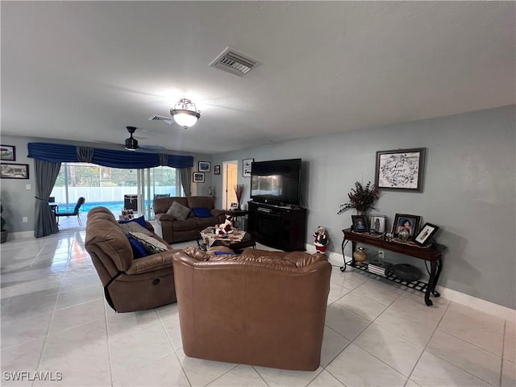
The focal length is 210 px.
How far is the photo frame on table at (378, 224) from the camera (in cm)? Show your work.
Edges: (378, 215), (378, 233)
Physical size ≈ 28.8 cm
Size in pixels = 233 - 215 = 18 px
Depth = focal length × physical size / size in pixels = 210 × 28.8 / 18 = 336.0 cm
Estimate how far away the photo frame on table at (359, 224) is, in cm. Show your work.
Edges: (360, 214), (360, 232)
Physical size ≈ 27.3 cm
Size in pixels = 232 - 214 = 18 px
Depth = focal length × physical size / size in pixels = 210 × 27.3 / 18 = 318.5 cm
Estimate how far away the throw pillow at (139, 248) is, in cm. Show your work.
Edges: (130, 235), (137, 258)
Physical size ≈ 27.5 cm
Size in pixels = √((137 - 130)² + (258 - 235)²) = 24 px
Depth = focal length × physical size / size in pixels = 210 × 27.5 / 24 = 240.6 cm
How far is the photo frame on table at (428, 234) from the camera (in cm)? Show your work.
Edges: (433, 224), (418, 245)
Physical size ≈ 32.0 cm
Size in pixels = √((433 - 418)² + (245 - 224)²) = 26 px
Depth = focal length × physical size / size in pixels = 210 × 32.0 / 26 = 258.5 cm
